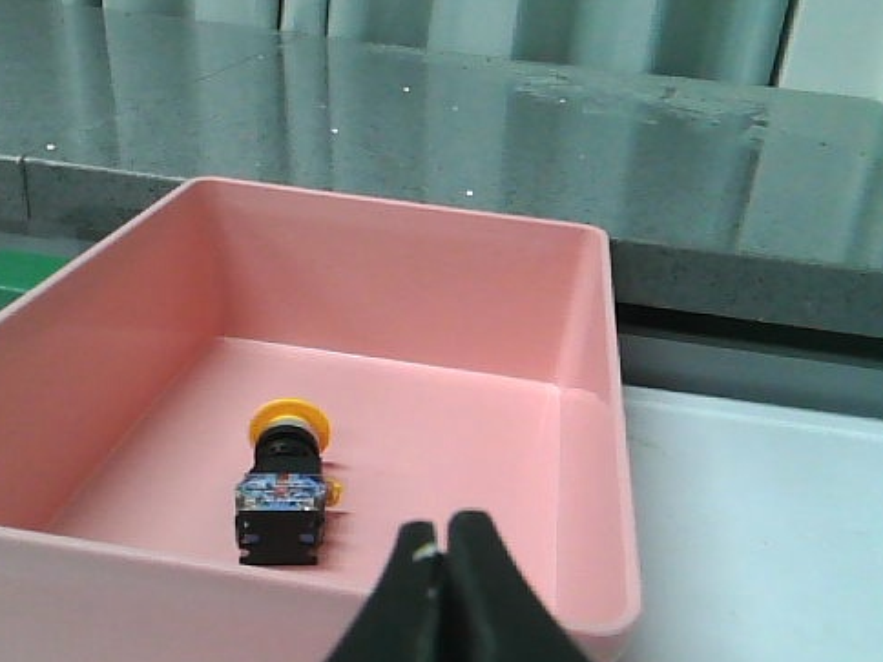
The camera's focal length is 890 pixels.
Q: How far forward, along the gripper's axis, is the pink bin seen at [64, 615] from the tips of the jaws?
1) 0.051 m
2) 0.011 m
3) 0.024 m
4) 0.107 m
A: 4
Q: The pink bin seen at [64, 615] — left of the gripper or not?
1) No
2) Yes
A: 2
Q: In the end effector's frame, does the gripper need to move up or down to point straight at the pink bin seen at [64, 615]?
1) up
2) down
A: 2
